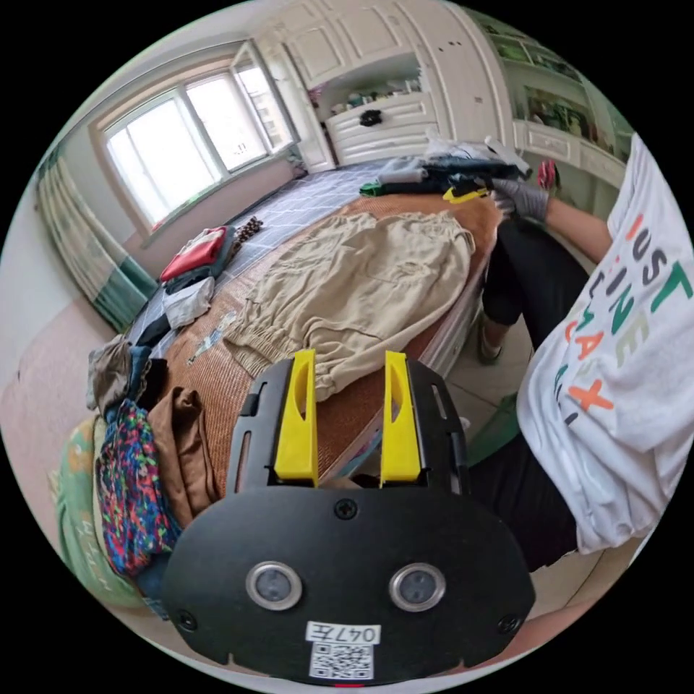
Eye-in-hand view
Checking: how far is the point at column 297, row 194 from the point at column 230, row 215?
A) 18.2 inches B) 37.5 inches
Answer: B
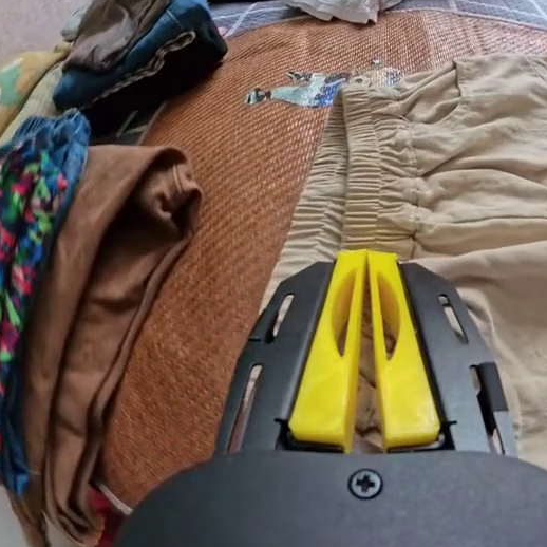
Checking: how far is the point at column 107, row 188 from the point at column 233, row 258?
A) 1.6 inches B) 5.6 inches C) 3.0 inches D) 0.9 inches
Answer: B
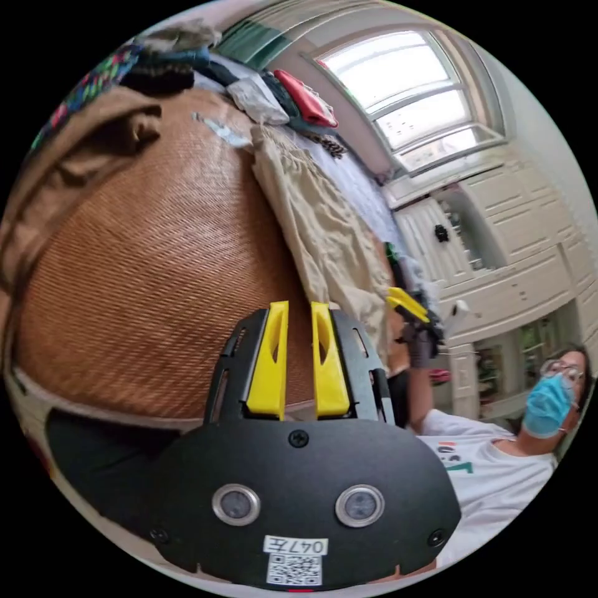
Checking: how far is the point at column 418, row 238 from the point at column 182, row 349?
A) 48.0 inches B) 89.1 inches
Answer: B
